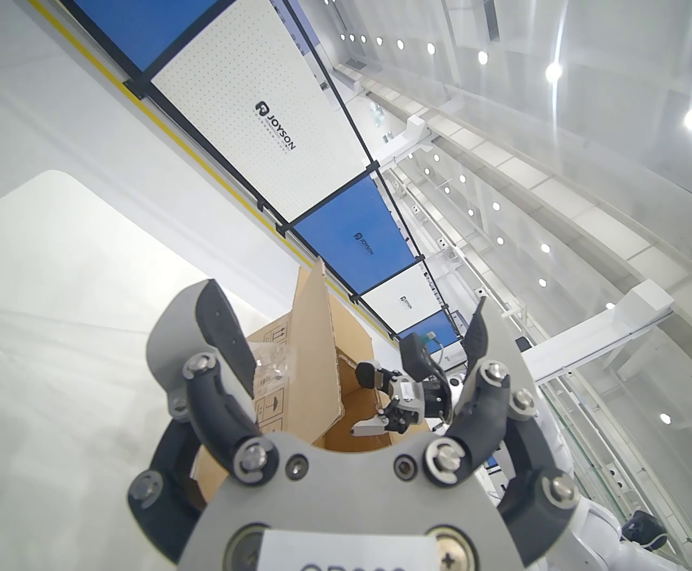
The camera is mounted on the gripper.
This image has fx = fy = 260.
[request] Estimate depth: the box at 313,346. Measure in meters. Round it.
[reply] Close to 0.28 m.
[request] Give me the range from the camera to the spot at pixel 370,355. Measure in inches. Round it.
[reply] 25 in or so.
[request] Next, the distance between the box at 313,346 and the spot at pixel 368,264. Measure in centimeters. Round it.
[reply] roughly 287 cm
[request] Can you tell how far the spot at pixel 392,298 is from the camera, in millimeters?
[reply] Looks like 3624 mm.
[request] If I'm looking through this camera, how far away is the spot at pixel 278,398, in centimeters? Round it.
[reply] It's about 31 cm away.
